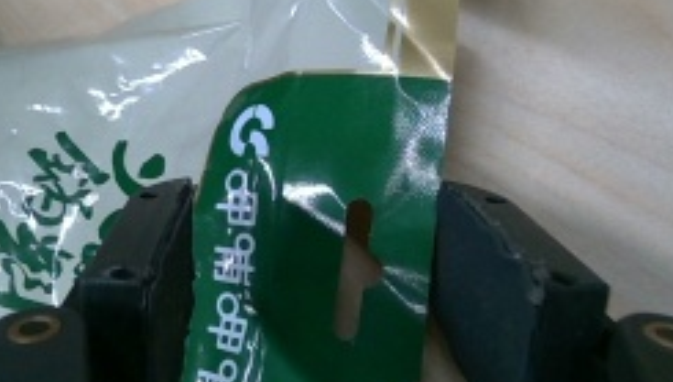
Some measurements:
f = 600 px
### I need to know: is the surface at column 424, row 182 nearer the camera than the surface at column 177, row 116 is?
(A) No
(B) Yes
(B)

### Which is the more faraway one, the surface at column 333, row 292 or the surface at column 144, row 284?
(A) the surface at column 144, row 284
(B) the surface at column 333, row 292
(B)

### Where along the depth axis is the surface at column 363, row 322, counting from the camera?
(A) 11.2 cm
(B) 6.6 cm
(A)

